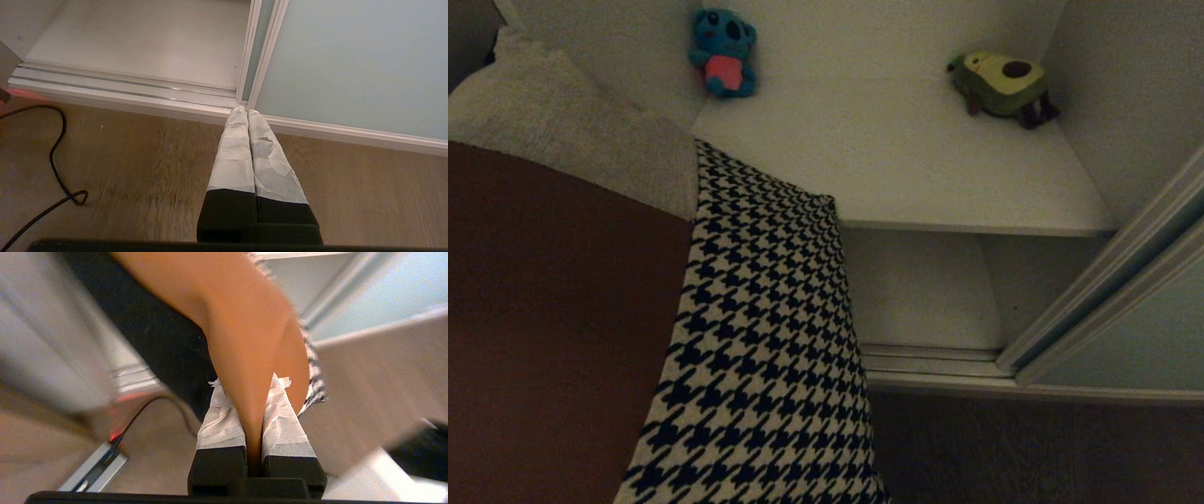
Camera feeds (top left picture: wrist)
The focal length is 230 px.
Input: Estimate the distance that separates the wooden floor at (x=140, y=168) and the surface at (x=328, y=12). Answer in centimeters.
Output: 64.2cm
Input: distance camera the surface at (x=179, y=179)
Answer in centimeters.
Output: 70.4cm
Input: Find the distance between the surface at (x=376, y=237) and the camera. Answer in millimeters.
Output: 679mm
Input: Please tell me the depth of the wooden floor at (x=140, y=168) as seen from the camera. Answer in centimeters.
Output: 70.8cm
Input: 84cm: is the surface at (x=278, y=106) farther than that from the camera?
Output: No
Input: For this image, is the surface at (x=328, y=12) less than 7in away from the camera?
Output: No
